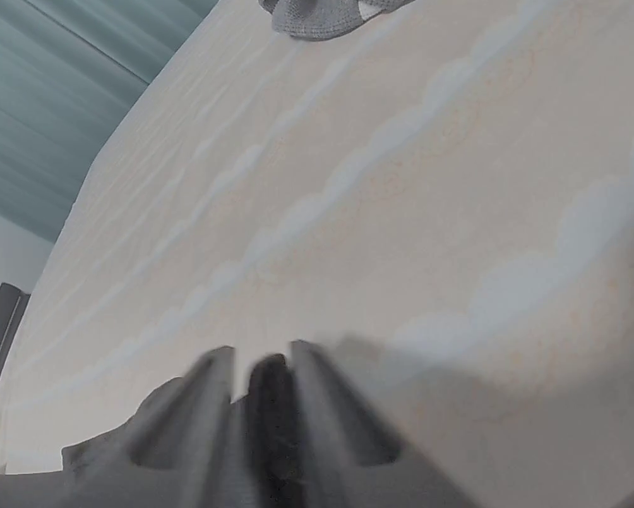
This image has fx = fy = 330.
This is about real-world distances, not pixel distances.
- Measure how far the point at column 90, row 208 and the point at column 117, row 11 are from each other.
- 40.9 inches
- distance the point at column 188, row 300 and the point at column 443, row 285
- 5.6 inches
- please estimate depth for the point at column 188, row 300
- 7.2 inches
- Work out how far the point at column 90, row 208 is from the camera's viewpoint.
- 24.1 inches
